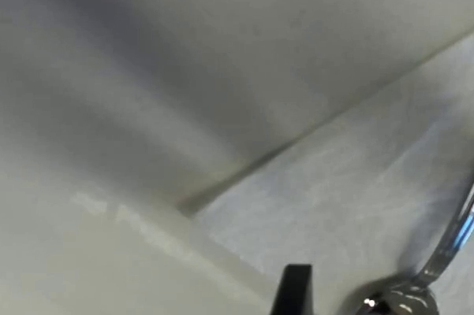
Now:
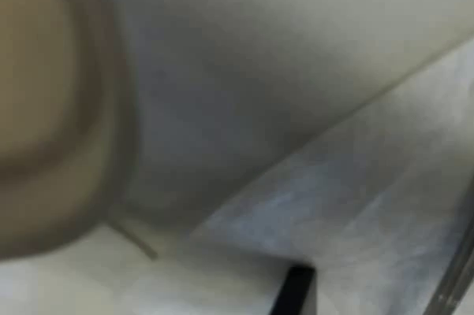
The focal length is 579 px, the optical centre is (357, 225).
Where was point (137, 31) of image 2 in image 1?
out of view
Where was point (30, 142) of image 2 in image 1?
out of view
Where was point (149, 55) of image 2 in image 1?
out of view
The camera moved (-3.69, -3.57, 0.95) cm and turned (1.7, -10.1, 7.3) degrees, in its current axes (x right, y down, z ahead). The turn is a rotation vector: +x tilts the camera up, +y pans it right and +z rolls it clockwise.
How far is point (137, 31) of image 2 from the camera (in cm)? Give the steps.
In image 1: out of view, so can't triangulate
Estimated depth ≈ 11.0 cm
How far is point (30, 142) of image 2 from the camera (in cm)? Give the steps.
In image 1: out of view, so can't triangulate
Estimated depth ≈ 12.8 cm
